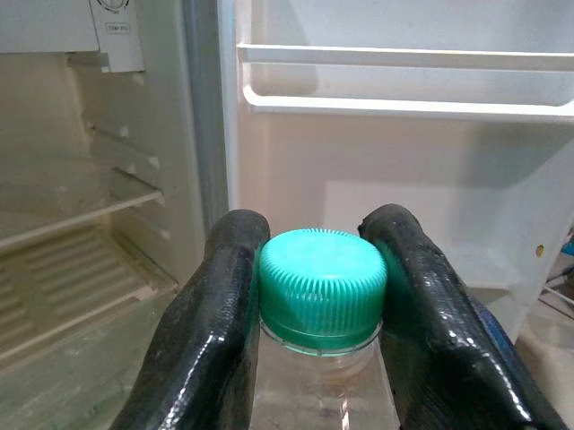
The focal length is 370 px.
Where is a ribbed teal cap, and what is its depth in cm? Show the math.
Pixel: (321, 277)
Endpoints: (260, 283), (383, 295)
Size in pixels = √((383 − 260)² + (295 − 283)²) = 124 px
Physical size ≈ 2.6 cm
Depth = focal length × physical size ÷ size in pixels = 370 × 2.6 ÷ 124 = 7.8 cm
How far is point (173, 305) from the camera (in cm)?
6.4
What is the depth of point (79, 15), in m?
0.407
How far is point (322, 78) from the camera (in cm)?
34.8
